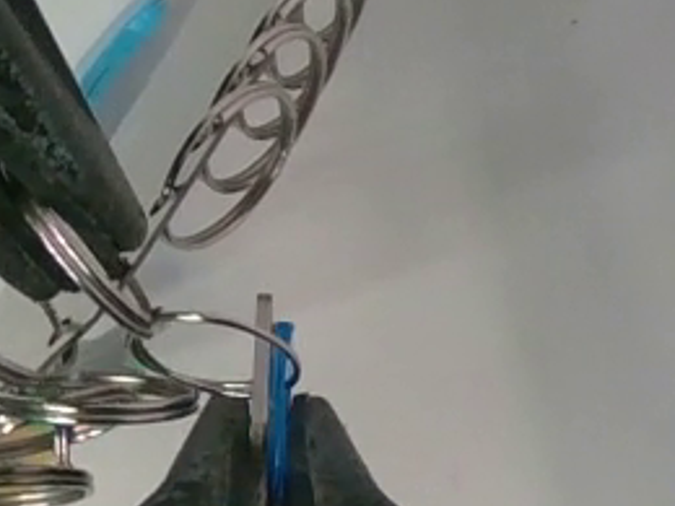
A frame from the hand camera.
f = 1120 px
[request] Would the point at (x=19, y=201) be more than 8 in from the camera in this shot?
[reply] no
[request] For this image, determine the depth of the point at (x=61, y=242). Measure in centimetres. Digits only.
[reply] 11.3
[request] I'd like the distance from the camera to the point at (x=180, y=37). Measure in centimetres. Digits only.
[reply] 26.1
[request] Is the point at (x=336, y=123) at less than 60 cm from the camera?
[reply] yes
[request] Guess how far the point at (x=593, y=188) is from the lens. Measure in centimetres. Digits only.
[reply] 28.8
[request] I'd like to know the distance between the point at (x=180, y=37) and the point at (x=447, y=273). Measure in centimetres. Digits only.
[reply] 8.8
